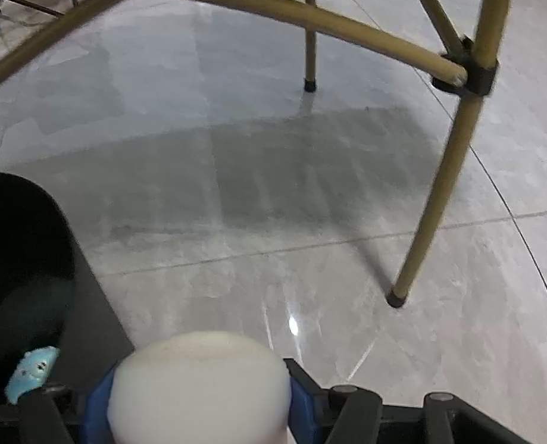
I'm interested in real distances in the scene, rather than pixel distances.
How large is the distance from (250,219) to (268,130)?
0.605ft

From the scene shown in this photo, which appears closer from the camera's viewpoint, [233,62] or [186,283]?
[186,283]

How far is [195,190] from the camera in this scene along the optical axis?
621 mm

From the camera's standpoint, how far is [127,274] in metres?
0.533

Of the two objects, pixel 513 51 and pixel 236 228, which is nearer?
pixel 236 228

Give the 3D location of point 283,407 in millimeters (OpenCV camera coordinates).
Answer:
(4, 47, 107)

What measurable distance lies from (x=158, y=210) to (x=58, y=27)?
1.333 ft

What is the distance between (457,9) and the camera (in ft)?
3.522

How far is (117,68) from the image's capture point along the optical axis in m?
0.834

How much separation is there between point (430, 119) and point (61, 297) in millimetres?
650

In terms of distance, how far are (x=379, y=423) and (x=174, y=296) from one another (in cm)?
45.6

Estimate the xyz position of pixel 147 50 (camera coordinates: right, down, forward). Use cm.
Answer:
(-25.6, -37.5, 87.7)

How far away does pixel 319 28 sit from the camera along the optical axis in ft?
0.733

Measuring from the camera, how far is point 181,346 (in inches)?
4.46

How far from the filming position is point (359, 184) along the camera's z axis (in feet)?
2.081

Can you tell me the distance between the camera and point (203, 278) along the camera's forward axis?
532 millimetres

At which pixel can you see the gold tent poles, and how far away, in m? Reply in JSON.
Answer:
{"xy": [472, 120], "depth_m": 0.301}

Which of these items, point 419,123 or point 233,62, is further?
point 233,62
